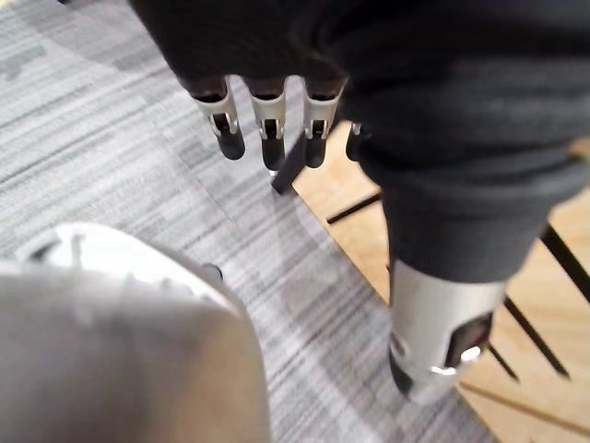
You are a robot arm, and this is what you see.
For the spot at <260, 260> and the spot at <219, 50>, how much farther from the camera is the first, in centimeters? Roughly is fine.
56 cm
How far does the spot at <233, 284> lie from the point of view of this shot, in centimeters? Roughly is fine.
61 cm
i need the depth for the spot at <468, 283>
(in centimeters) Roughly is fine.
7 cm
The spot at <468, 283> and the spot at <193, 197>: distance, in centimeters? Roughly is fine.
63 cm
